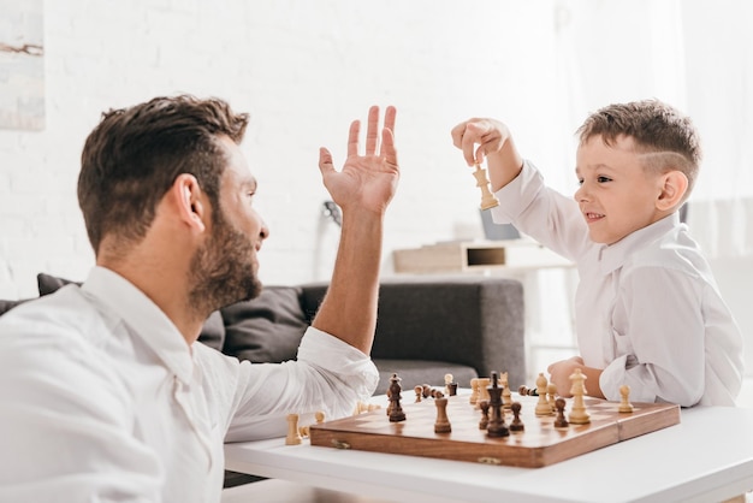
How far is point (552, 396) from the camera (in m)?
1.439
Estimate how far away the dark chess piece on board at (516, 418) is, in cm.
125.6
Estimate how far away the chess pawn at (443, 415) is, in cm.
128.9
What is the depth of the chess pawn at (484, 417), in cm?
129.6
